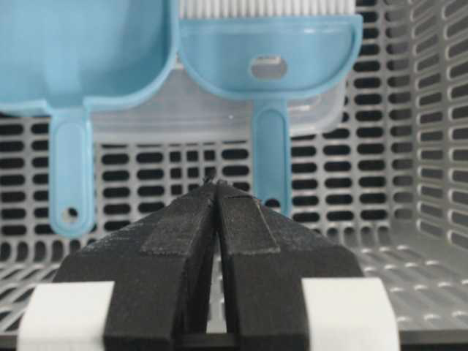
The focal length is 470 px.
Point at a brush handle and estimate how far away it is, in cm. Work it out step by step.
Location: (271, 153)
Edges: (252, 159), (290, 158)
Apparent span = √((290 - 252)² + (159 - 158)²) = 38 px
Actual span ≈ 2.5 cm
Depth = focal length · actual span / apparent span = 470 · 2.5 / 38 = 30.9 cm
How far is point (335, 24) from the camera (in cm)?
32.0
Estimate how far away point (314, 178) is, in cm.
40.5
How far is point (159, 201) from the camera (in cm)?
40.1
